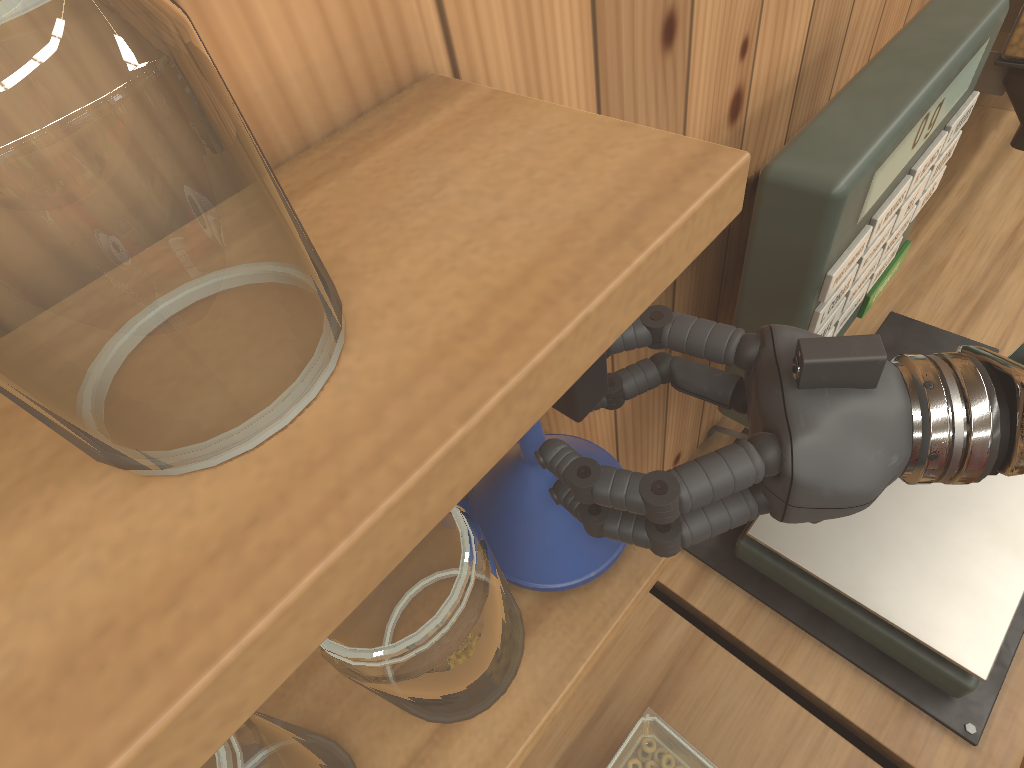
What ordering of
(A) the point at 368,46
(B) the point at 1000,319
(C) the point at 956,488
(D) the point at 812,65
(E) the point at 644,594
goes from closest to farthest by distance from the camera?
(A) the point at 368,46 < (E) the point at 644,594 < (D) the point at 812,65 < (C) the point at 956,488 < (B) the point at 1000,319

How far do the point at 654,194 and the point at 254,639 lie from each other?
0.150m

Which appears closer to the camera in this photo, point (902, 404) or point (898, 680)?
point (902, 404)

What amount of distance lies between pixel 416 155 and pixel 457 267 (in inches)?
2.71

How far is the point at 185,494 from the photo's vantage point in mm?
128

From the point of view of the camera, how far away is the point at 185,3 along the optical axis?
177 millimetres

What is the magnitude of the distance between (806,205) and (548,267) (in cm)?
30.4

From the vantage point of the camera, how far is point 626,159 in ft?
0.595

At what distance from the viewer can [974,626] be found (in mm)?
631

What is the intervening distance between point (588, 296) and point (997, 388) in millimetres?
205

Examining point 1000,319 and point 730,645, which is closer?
point 730,645

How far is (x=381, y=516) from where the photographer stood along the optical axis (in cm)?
11.8

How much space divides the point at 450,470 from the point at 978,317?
47.06 inches

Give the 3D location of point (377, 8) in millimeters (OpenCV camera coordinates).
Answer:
(-52, -146, 222)

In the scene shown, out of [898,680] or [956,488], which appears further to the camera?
[956,488]

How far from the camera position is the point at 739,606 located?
0.766 m

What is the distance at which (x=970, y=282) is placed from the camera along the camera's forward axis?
103.8cm

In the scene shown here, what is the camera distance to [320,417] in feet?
0.445

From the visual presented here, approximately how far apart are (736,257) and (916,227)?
767 millimetres

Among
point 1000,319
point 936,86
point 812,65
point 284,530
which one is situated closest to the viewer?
point 284,530

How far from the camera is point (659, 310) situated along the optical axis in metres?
0.309

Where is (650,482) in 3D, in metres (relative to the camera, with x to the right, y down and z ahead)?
(0.060, 0.042, 0.247)

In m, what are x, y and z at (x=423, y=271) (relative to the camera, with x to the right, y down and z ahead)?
(-0.025, -0.032, 0.163)
